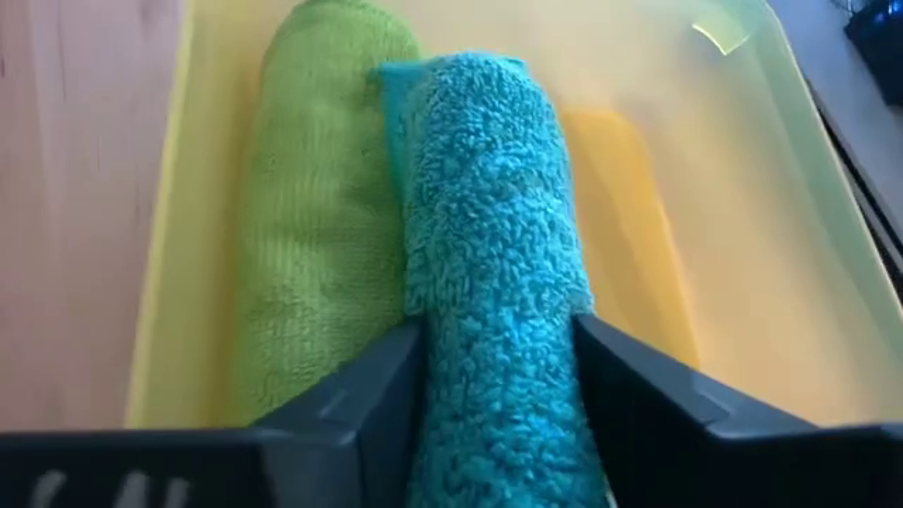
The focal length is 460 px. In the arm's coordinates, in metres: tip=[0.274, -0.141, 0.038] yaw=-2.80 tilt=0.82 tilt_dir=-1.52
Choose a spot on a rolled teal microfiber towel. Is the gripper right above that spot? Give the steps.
Rolled teal microfiber towel: at (487, 240)
Spot straight below the gripper: (499, 333)
Offset right in the picture ≈ -0.010 m
Offset up in the picture ≈ 0.015 m
Picture right, in the arm's axes = (cos(yaw), sin(yaw)) = (cos(-2.80), sin(-2.80)) = (-0.942, -0.335)
Picture up, in the arm's axes = (-sin(yaw), cos(yaw)) = (0.335, -0.942)
Move = offset right · picture right + offset up · picture up = -0.010 · (-0.942, -0.335) + 0.015 · (0.335, -0.942) = (0.014, -0.011) m
Goal = tip + move = (0.274, -0.141) + (0.014, -0.011) = (0.288, -0.152) m
Length of the move = √(0.014² + (-0.011)²) = 0.018 m
Lined up (within 0.02 m)? 0.018 < 0.02, so yes
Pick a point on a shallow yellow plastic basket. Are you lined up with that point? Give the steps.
Shallow yellow plastic basket: at (762, 212)
Spot straight below the gripper: (499, 333)
Offset right in the picture ≈ 0.169 m
Offset up in the picture ≈ 0.087 m
Picture right, in the arm's axes = (cos(yaw), sin(yaw)) = (cos(-2.80), sin(-2.80)) = (-0.942, -0.335)
Picture up, in the arm's axes = (-sin(yaw), cos(yaw)) = (0.335, -0.942)
Move = offset right · picture right + offset up · picture up = 0.169 · (-0.942, -0.335) + 0.087 · (0.335, -0.942) = (-0.130, -0.139) m
Goal = tip + move = (0.274, -0.141) + (-0.130, -0.139) = (0.144, -0.280) m
Length of the move = √((-0.130)² + (-0.139)²) = 0.190 m
Lined up (within 0.02 m)? 0.190 ≥ 0.02, so no
